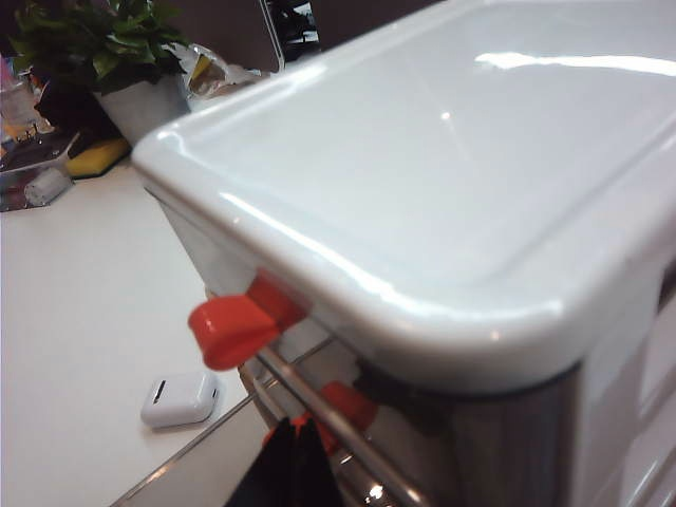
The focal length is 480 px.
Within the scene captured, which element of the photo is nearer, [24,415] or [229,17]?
[24,415]

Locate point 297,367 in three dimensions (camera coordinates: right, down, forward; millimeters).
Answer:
(-12, 29, 121)

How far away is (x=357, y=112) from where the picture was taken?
12.1cm

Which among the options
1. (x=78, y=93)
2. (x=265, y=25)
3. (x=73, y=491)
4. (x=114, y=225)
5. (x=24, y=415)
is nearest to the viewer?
(x=73, y=491)

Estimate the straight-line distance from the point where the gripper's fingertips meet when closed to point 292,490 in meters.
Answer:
0.015

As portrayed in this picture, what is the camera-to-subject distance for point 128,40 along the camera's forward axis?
72.8 centimetres

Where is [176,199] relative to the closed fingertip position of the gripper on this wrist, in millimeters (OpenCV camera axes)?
(-29, -49, 15)

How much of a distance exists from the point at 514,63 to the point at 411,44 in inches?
1.78

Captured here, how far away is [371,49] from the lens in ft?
0.530

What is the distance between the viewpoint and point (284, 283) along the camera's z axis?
0.269 ft

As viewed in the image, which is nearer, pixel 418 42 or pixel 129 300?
pixel 418 42

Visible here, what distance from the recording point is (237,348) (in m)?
0.103

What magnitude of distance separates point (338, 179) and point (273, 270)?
24 mm

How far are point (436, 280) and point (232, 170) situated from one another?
0.063 metres

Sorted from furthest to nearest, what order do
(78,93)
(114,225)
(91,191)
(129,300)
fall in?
(78,93), (91,191), (114,225), (129,300)

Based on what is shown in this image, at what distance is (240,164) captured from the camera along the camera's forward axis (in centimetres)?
11.1

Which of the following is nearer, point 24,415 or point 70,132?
point 24,415

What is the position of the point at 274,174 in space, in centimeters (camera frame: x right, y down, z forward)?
(-1.5, -1.6, 10.3)

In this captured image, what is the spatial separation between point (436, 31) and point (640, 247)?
0.407 ft

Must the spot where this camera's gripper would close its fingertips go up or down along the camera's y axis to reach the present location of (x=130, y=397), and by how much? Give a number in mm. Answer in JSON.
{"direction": "down", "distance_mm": 86}

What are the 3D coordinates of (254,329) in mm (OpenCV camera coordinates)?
(-19, 16, 102)

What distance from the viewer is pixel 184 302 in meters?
0.499

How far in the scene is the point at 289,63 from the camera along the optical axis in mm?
1203

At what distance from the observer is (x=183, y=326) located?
1.532ft

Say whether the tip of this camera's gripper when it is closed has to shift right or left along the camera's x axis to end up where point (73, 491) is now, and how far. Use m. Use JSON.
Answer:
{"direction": "left", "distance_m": 0.186}

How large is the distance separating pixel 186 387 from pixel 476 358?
0.357 meters

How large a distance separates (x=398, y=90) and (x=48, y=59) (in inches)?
33.07
